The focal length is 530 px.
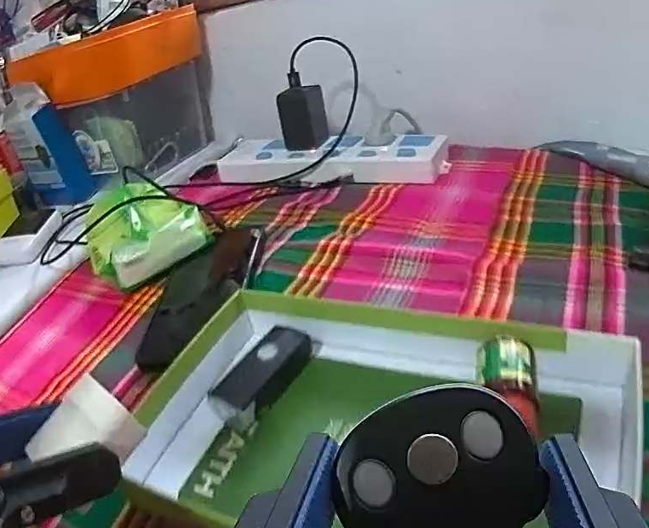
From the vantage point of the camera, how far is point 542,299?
316 mm

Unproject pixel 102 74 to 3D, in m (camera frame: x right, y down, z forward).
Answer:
(-0.274, -0.226, 0.563)

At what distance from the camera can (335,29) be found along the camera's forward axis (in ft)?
1.95

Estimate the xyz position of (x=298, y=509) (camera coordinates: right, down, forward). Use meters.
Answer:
(-0.006, 0.044, 0.089)

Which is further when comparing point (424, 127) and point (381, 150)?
point (424, 127)

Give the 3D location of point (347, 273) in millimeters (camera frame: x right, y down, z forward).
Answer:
(16, 7, 381)

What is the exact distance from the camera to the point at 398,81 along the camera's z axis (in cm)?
58.8

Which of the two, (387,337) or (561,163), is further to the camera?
(561,163)

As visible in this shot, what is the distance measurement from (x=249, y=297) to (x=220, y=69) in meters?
0.49

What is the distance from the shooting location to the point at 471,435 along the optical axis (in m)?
0.10

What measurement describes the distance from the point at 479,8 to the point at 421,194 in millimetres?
224

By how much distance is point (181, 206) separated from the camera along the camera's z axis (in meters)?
0.46

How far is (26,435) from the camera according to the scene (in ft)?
0.54

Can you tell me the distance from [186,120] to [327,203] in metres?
0.33

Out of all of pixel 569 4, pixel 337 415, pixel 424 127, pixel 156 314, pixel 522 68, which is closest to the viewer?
pixel 337 415

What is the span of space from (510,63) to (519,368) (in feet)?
1.31

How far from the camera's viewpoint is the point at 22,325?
43.0cm

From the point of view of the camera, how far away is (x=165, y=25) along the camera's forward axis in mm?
597

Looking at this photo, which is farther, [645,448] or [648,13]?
[648,13]

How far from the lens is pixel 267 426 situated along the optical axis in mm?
273

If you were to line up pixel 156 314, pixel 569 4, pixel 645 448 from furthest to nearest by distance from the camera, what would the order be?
pixel 569 4 > pixel 156 314 > pixel 645 448

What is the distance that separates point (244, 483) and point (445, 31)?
0.49 m

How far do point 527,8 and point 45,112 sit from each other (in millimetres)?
585
